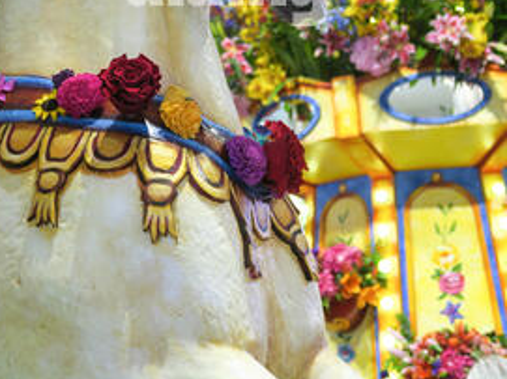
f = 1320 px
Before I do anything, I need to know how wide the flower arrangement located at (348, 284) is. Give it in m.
about 0.27 meters
